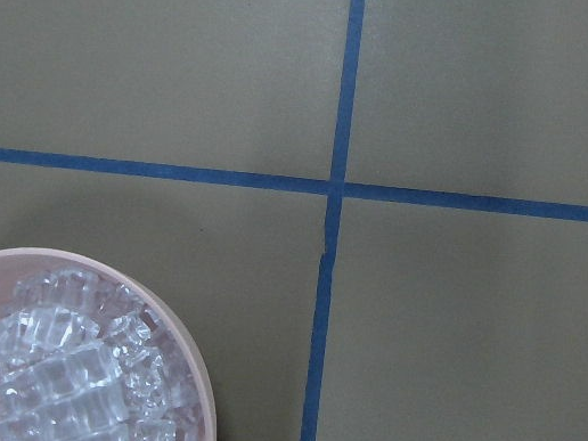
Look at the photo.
### Straight-line distance, the point at [340, 360] to the point at [536, 113], in centimetres?
21.1 cm

### What distance is the point at [357, 68] from the camera at, in centimetres?
36.5 cm

### Depth to the point at [426, 193], please. Give it in centimetres.
35.6 cm

